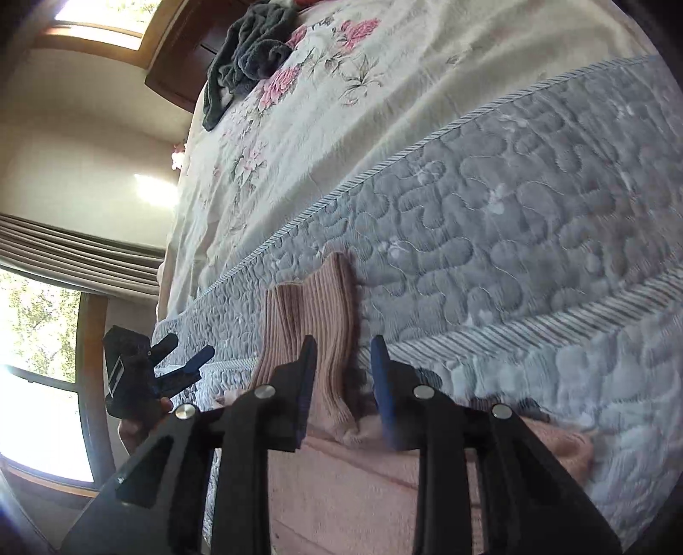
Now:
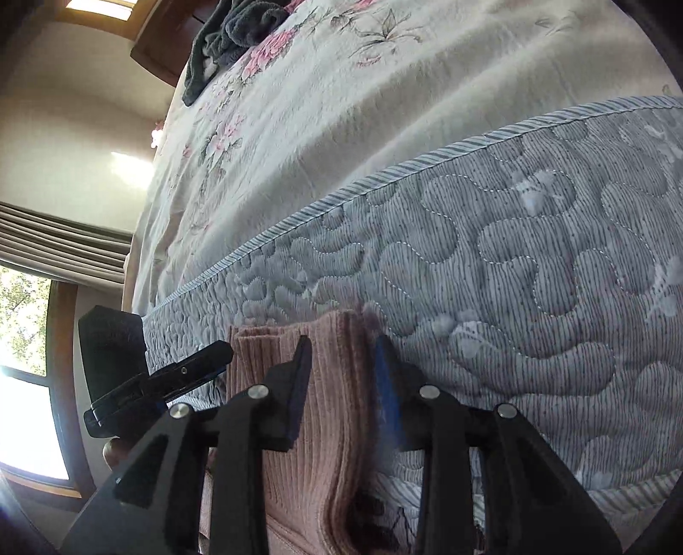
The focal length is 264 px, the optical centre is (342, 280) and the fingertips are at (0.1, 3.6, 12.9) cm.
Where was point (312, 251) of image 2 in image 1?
[321, 227]
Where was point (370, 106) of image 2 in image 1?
[349, 139]
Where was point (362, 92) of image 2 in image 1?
[345, 130]
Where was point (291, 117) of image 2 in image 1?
[303, 144]
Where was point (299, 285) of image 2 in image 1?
[314, 249]
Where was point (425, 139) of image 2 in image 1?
[377, 156]
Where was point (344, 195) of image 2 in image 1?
[337, 193]
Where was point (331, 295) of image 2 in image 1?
[331, 249]
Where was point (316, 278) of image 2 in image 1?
[323, 242]
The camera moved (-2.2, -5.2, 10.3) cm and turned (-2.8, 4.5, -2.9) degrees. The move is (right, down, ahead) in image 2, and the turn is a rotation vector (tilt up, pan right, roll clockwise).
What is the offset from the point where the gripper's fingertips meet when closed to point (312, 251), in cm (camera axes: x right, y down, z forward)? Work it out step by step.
Match in image 1: (321, 227)
Lens distortion: small
With the camera's turn undone = (321, 227) rotated by (2.8, -4.5, 2.9) degrees = (303, 211)
Parallax in y = 211 - 251 = -40 px
Pixels from centre = 211 - 280 = -69 px
Depth = (focal length * move down - pixels from centre * move ahead) / parallax = (264 * (-5.2) - (-69) * 10.3) / (-40) = (-1372.8 - (-710.7)) / (-40) = -662.1 / (-40) = 16.6 cm
Right of the camera = (x - centre x) * depth / focal length = (312 - 342) * 16.6 / 264 = -1.9 cm
Down from the camera = (y - centre y) * depth / focal length = (251 - 280) * 16.6 / 264 = -1.8 cm
From the fingertips = (right, down, depth) - fingertips = (-1.9, -1.8, 16.6) - (0.1, 3.6, 12.9) = (-2.0, -5.4, 3.7) cm
Between the fingers? no
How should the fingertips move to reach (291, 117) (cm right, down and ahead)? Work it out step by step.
Match in image 1: (303, 144)
Lens distortion: too large to triangulate
Estimated depth ≈ 22.5 cm
Right of the camera ≈ -5.1 cm
Down from the camera ≈ -16.5 cm
From the fingertips = (right, down, depth) - fingertips = (-5.1, -16.5, 22.5) - (0.1, 3.6, 12.9) = (-5.2, -20.1, 9.6) cm
Between the fingers? no
